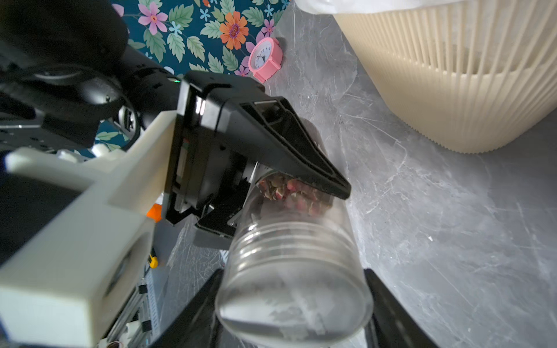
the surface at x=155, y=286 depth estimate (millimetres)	696
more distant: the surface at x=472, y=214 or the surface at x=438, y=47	surface at x=472, y=214
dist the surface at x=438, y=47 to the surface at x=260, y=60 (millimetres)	547
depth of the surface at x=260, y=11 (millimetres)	654
